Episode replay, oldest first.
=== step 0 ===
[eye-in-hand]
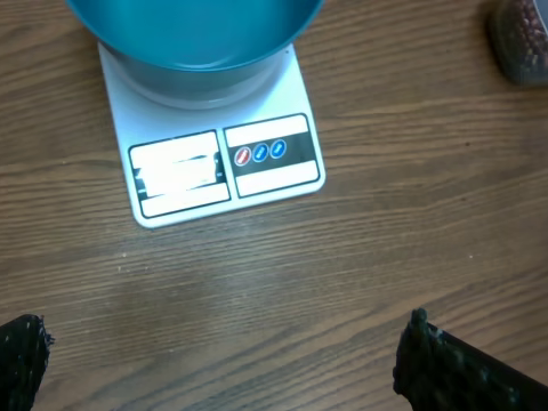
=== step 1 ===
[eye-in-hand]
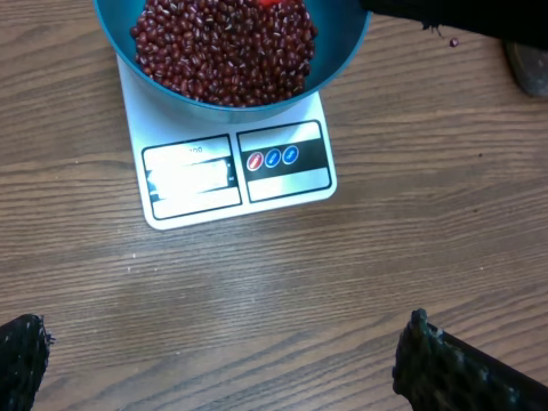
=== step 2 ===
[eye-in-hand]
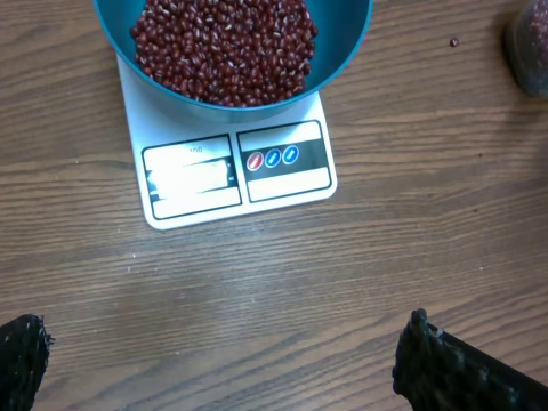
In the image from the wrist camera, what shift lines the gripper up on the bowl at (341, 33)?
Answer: 7.5 cm to the right / 6.8 cm up
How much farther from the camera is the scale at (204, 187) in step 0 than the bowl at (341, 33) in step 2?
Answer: 3.8 cm
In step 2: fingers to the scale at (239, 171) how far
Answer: approx. 20.1 cm
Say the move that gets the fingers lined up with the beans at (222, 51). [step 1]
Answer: 0.4 cm to the left / 5.5 cm up
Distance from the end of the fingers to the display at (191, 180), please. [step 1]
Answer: approx. 19.7 cm
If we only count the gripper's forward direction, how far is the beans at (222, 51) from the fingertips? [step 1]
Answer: approx. 21.1 cm
